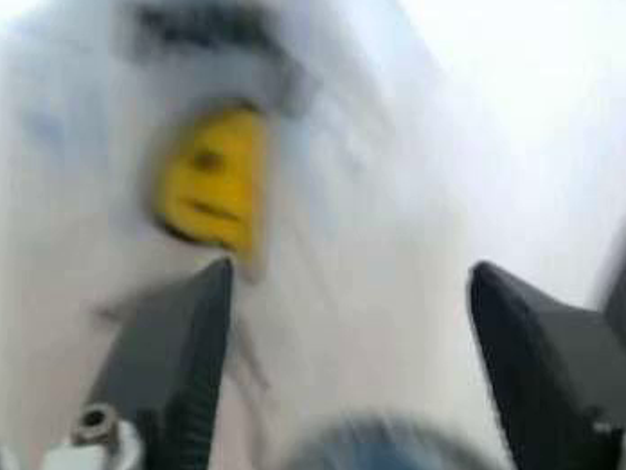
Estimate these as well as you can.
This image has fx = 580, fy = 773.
Seen from the camera, the spot at x=249, y=404 lies at a depth of 19.7 inches.
The z-distance from the camera to the spot at x=159, y=9 is 13.0 inches.
Behind the spot at x=9, y=310, at a greater camera distance, sits the spot at x=245, y=332, by 3.8 inches.
Looking through the camera, the spot at x=116, y=72 is about 13.2 inches away.
The spot at x=168, y=53 is at a depth of 13.5 inches.
The spot at x=80, y=236 lies at roughly 14.3 inches from the camera.
